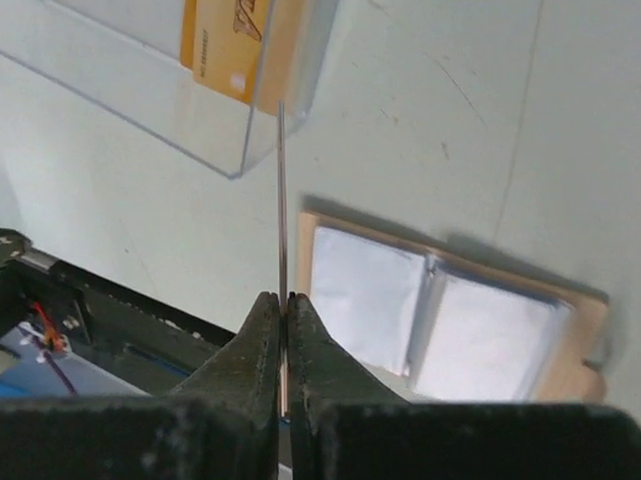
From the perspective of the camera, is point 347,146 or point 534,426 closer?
point 534,426

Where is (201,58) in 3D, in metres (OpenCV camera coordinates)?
(-0.061, -0.093, 0.268)

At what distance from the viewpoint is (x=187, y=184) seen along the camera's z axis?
33.8cm

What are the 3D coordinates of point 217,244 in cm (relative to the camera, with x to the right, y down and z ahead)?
(-7.0, 0.3, 35.5)

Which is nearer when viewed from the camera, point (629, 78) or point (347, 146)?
point (629, 78)

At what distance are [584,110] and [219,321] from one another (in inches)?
11.22

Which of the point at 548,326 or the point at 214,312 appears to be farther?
the point at 214,312

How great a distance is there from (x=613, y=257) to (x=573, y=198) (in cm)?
3.2

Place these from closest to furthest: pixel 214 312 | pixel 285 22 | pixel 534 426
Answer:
1. pixel 534 426
2. pixel 285 22
3. pixel 214 312

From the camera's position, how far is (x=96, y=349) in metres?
0.518

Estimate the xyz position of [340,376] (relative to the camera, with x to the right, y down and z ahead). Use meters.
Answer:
(0.003, 0.022, 0.087)

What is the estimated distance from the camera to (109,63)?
0.313 metres

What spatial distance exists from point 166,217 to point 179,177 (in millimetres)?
41

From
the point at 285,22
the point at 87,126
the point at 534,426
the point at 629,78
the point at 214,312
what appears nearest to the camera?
the point at 534,426

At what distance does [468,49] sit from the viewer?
21.9cm

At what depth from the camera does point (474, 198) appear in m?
0.253

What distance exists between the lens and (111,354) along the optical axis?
1.657ft

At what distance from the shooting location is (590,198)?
22.8cm

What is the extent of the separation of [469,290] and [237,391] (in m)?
0.207

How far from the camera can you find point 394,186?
10.59 inches

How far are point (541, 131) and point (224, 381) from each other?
0.615 feet

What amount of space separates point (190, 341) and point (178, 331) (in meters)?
0.013

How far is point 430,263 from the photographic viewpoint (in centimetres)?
27.9
